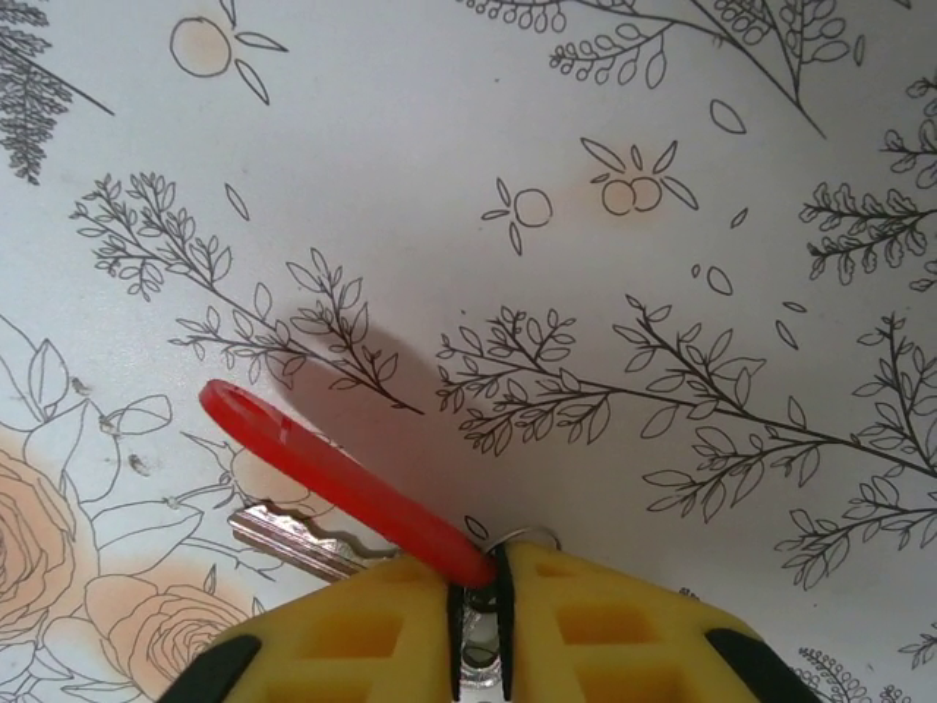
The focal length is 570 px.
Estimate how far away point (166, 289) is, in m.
0.087
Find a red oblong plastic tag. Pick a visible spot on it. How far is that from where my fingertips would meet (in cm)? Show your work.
Where the fingertips would meet: at (480, 568), depth ≈ 9.3 cm
Red oblong plastic tag: at (252, 421), depth ≈ 7.9 cm
Ahead = object depth - fingertip depth = 7.9 - 9.3 = -1.4 cm
Right of the fingertips ≈ -3.2 cm
Down from the fingertips ≈ -2.6 cm
Straight-line distance = sqrt(ahead^2 + right^2 + down^2) = sqrt((-1.4)^2 + (-3.2)^2 + (-2.6)^2) = 4.4 cm
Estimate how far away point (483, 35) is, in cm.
8.0
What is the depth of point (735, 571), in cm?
9.8
